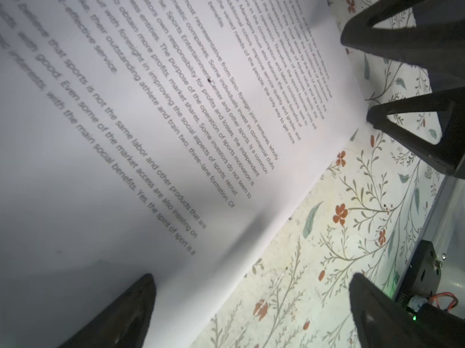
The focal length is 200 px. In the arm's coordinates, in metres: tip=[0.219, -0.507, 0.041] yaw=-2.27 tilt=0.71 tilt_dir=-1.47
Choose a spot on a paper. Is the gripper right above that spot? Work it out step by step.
Paper: at (122, 133)
Where the gripper would land: (225, 263)
Gap right in the image ≈ -0.052 m
Gap up in the image ≈ 0.068 m
Image right, in the arm's axes = (cos(yaw), sin(yaw)) = (cos(-2.27), sin(-2.27)) = (-0.644, -0.765)
Image up, in the arm's axes = (-sin(yaw), cos(yaw)) = (0.765, -0.644)
Move = gap right × image right + gap up × image up = -0.052 × (-0.644, -0.765) + 0.068 × (0.765, -0.644) = (0.086, -0.004) m
Target = tip + move = (0.219, -0.507) + (0.086, -0.004) = (0.305, -0.511) m
Distance to move = √(0.086² + (-0.004)²) = 0.086 m
Lined up (within 0.02 m)? 0.086 ≥ 0.02, so no
